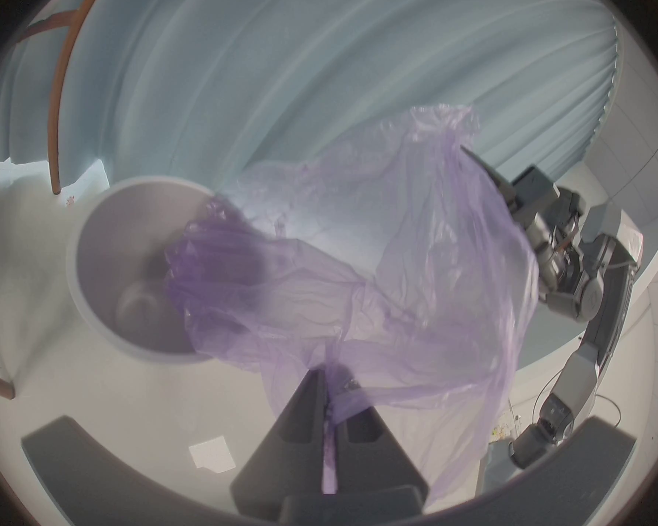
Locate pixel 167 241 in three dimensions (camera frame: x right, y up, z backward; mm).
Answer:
(-264, 38, -254)

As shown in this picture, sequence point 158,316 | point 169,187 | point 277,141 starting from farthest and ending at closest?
1. point 277,141
2. point 158,316
3. point 169,187

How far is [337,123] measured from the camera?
0.377m

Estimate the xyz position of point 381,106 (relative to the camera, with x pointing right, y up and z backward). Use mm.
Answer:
(135, 397, -395)

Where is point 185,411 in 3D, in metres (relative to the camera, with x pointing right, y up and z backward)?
(-0.244, -0.251, -0.220)

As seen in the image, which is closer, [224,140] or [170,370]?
[170,370]

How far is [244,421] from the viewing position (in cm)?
28.1

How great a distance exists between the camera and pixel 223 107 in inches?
11.30

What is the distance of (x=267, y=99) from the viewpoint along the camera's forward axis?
0.279 meters

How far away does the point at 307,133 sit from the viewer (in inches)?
15.75

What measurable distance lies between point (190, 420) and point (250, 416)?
11.7 centimetres

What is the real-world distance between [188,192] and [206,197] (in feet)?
0.086

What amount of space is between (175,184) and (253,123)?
0.207 metres

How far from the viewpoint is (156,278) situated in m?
0.289

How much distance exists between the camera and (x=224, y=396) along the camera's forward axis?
0.284m

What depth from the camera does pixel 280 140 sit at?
0.416 m

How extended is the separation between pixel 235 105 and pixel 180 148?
17.0 cm

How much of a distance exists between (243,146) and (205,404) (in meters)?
0.514

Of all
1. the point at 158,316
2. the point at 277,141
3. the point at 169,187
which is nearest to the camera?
the point at 169,187

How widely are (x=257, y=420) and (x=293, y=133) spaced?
63.8 centimetres

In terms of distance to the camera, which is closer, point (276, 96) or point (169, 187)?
point (169, 187)

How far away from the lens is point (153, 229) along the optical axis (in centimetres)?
21.8

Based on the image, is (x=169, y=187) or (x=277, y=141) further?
(x=277, y=141)
